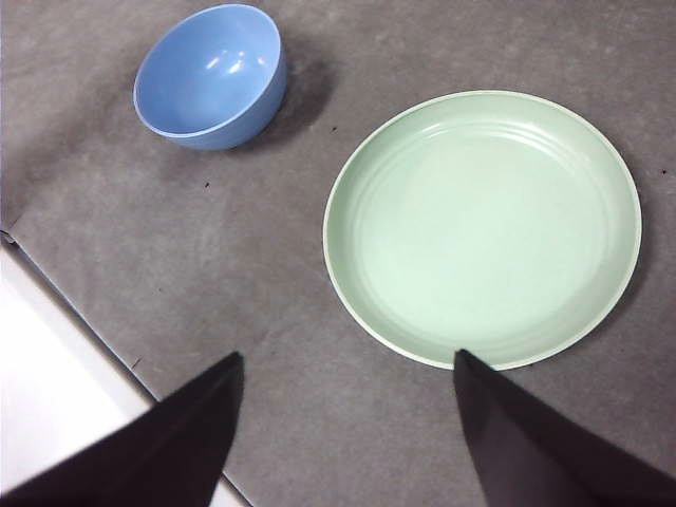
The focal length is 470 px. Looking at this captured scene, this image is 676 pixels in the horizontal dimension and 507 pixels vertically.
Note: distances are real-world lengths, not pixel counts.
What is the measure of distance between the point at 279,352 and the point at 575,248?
0.211 metres

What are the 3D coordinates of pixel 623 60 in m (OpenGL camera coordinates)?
(0.204, 0.141, -0.352)

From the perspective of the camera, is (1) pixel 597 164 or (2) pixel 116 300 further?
(2) pixel 116 300

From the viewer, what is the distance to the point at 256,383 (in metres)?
0.337

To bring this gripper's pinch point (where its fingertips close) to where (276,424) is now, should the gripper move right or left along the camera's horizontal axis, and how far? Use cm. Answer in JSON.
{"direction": "left", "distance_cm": 4.8}

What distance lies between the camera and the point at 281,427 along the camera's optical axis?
0.321m

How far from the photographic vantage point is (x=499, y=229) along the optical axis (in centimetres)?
32.6

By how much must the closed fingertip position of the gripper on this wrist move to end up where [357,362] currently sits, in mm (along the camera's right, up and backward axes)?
(7, -46, -200)

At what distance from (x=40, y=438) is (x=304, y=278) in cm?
23.8

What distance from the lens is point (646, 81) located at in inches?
13.44

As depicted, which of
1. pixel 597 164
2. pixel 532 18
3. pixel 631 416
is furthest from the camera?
pixel 532 18

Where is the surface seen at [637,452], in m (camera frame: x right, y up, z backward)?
(0.160, -0.110, -0.262)

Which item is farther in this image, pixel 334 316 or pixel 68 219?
pixel 68 219

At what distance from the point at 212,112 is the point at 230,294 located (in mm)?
179

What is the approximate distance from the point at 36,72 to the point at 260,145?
1.076 feet

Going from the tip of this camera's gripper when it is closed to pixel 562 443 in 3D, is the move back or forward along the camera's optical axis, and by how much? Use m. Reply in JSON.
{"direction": "back", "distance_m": 0.046}

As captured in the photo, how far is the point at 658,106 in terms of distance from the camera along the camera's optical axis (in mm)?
332

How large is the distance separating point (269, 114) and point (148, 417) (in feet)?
1.119

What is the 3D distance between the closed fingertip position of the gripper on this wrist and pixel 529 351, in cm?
19.3

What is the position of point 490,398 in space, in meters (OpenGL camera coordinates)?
(0.029, -0.029, -0.095)

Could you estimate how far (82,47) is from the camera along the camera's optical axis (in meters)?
0.541

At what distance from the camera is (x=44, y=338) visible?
400 millimetres

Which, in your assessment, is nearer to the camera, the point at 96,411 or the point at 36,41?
the point at 96,411

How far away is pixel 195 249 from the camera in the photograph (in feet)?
1.293

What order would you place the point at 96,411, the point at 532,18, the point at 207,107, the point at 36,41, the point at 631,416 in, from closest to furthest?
the point at 631,416
the point at 96,411
the point at 532,18
the point at 207,107
the point at 36,41

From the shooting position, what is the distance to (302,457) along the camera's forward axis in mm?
310

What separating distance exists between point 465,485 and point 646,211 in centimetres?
20.6
